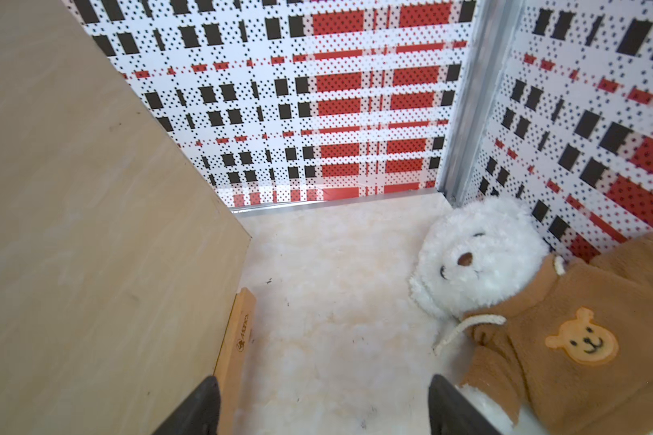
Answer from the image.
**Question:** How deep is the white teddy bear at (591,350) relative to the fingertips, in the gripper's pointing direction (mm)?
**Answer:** 83 millimeters forward.

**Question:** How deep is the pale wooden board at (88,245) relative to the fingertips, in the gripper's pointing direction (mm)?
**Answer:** 87 millimeters forward.

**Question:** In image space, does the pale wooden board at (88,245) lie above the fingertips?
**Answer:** Yep.

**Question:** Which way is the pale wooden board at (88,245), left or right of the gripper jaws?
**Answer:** Easy: left.

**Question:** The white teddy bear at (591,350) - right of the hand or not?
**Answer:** yep

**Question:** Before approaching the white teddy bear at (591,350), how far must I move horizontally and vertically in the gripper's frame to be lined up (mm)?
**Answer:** It's 198 millimeters right and 69 millimeters down.

